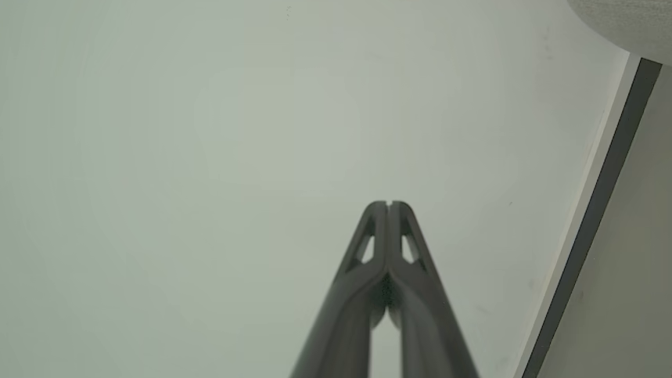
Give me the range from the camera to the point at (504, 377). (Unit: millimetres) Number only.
939
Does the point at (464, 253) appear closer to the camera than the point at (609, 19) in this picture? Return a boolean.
false
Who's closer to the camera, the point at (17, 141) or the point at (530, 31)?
point at (530, 31)
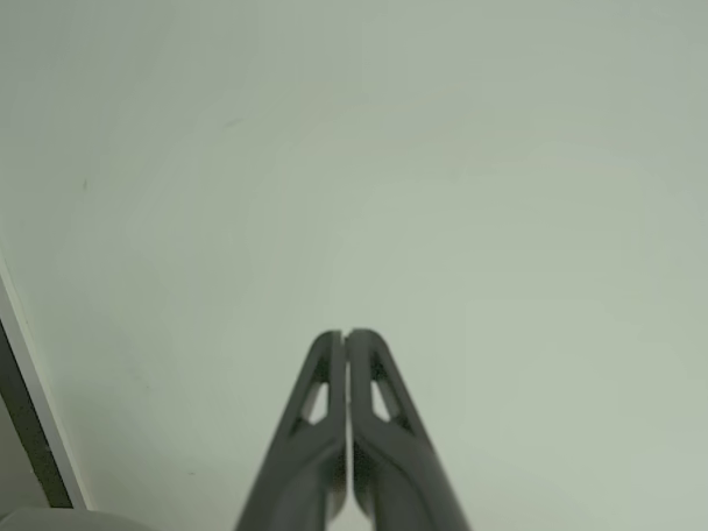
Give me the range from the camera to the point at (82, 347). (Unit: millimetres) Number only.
767
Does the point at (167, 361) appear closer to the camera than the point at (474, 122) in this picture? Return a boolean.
false
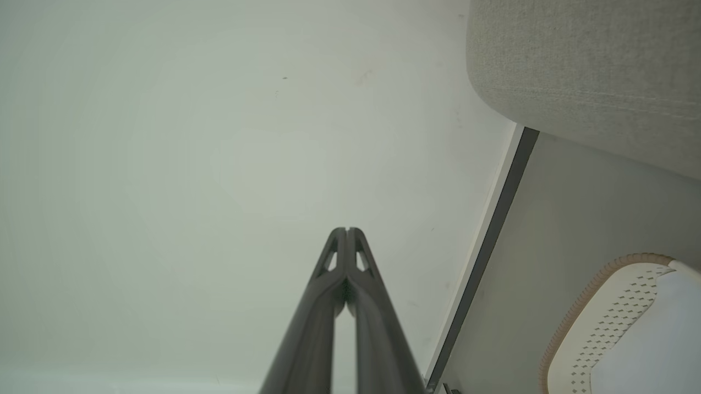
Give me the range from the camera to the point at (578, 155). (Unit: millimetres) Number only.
538
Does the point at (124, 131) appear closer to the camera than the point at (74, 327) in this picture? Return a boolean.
true
